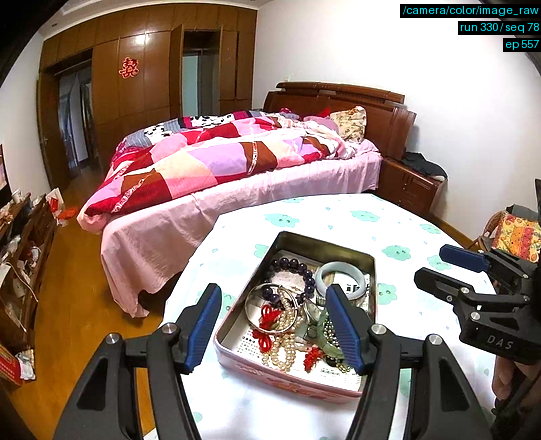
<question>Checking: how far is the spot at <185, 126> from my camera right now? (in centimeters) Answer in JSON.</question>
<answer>{"estimate_cm": 162.6}</answer>
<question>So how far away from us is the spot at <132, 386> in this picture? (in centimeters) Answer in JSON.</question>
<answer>{"estimate_cm": 5.0}</answer>
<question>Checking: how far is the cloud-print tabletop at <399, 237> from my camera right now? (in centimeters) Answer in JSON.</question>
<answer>{"estimate_cm": 37.5}</answer>
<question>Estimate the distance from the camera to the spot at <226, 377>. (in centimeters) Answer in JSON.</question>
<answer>{"estimate_cm": 16.5}</answer>
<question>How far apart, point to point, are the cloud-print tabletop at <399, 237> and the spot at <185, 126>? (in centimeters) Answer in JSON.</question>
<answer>{"estimate_cm": 192.2}</answer>
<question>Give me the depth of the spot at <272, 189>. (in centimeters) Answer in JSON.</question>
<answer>{"estimate_cm": 95.8}</answer>
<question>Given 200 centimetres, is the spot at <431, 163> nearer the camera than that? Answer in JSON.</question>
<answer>{"estimate": true}</answer>
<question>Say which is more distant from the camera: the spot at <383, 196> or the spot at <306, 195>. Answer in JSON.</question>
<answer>{"estimate": "spot at <383, 196>"}</answer>
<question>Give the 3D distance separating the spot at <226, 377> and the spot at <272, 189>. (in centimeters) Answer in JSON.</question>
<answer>{"estimate_cm": 86.6}</answer>
